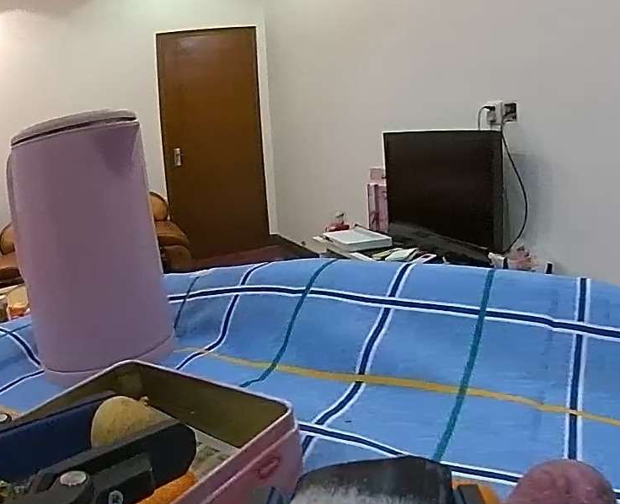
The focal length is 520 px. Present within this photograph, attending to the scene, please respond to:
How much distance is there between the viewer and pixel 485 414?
1.001 ft

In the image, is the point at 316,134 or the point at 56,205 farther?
the point at 316,134

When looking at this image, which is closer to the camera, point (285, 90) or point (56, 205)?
point (56, 205)

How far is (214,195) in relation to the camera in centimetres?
447.4

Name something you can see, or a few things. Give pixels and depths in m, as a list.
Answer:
- tin box [221, 426]: 0.299 m

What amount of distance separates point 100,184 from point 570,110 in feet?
5.095

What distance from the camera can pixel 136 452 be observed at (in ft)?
0.429

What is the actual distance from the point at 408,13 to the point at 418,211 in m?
1.004

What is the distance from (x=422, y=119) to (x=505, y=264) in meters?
0.998

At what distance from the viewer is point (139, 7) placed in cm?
400.6

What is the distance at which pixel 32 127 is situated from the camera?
370 millimetres

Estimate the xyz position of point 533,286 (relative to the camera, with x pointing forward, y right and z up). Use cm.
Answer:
(38.6, 17.7, -2.3)

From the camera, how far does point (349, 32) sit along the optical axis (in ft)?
9.464

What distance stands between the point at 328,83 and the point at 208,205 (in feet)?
5.581

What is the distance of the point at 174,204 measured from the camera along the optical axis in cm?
436.1

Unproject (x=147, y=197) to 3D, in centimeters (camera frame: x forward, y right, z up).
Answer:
(45.9, -14.8, 5.4)

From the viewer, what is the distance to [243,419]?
0.285 meters

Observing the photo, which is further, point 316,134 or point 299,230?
point 299,230
